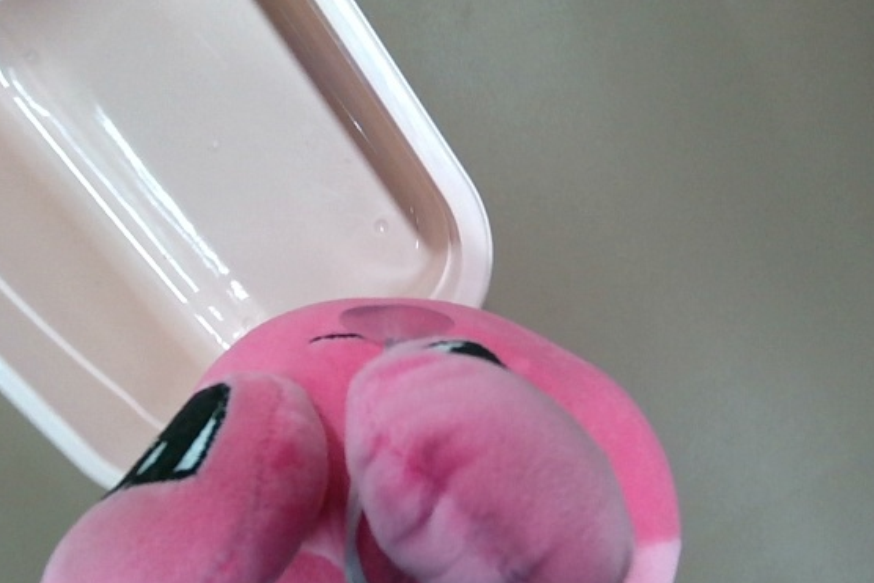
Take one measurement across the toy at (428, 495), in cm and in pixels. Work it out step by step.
Actual size ≈ 13.3 cm
Endpoints: (116, 485), (675, 504)
Size in the image = sqrt((675 - 116)^2 + (504 - 485)^2) = 559 px
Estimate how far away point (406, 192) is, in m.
0.39
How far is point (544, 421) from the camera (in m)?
0.11
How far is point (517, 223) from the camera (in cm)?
40.6
